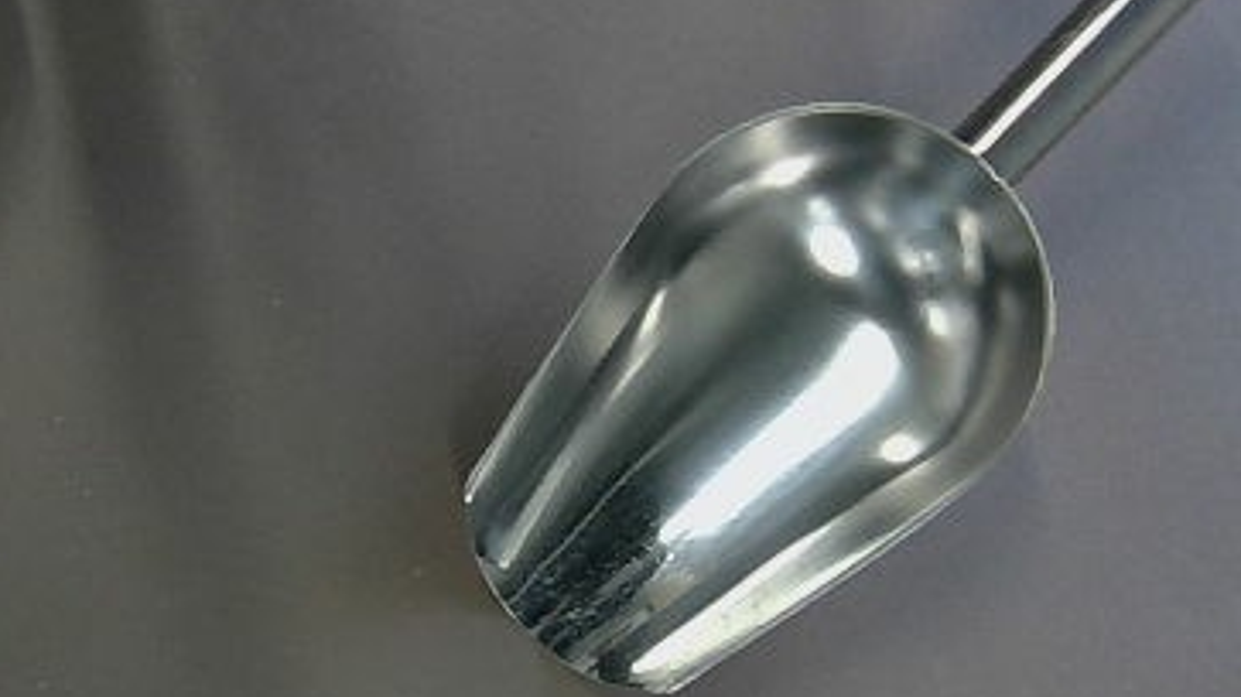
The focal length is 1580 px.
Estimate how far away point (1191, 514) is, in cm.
38.7
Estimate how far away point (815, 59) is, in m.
0.40
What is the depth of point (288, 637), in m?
0.40
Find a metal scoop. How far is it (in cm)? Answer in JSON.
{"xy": [801, 357], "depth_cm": 36.6}
